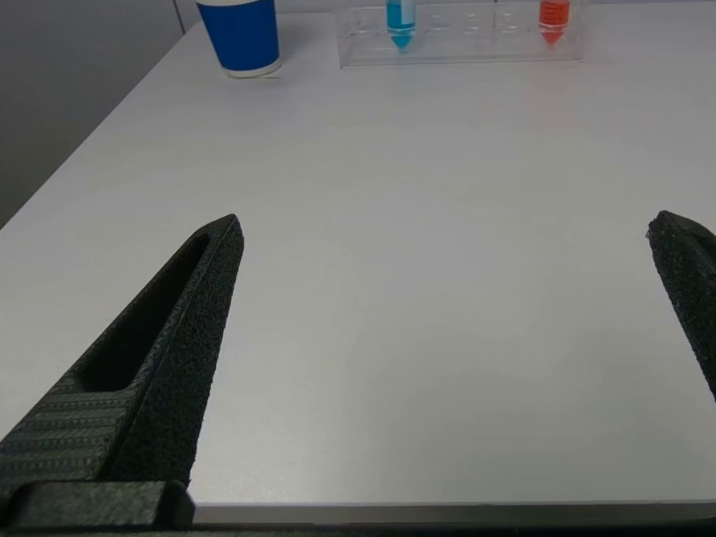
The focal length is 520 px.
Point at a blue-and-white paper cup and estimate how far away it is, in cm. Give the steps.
Location: (233, 0)
Opposite edges: (203, 20), (274, 15)
Size in the image = sqrt((274 - 203)^2 + (20 - 15)^2) = 71 px
True size: about 6.3 cm
Distance from the camera = focal length * true size / size in the image = 520 * 6.3 / 71 = 46.1 cm
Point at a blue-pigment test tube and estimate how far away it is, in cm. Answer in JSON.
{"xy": [400, 30], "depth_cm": 51.2}
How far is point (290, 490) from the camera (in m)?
0.208
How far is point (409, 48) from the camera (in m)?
0.526
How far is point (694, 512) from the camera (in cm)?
20.1
